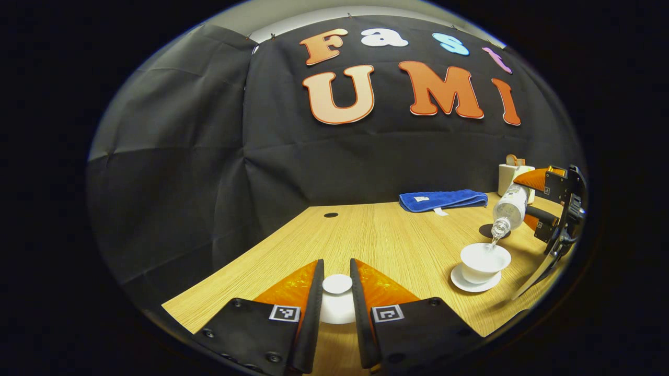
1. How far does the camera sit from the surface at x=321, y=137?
68.1 cm
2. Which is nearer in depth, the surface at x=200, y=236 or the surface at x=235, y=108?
the surface at x=200, y=236
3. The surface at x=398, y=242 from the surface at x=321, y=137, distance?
55.0 cm
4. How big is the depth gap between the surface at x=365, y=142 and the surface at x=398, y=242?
27.7 cm
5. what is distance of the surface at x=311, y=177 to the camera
74.3 cm
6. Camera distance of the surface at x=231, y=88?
52.5 cm
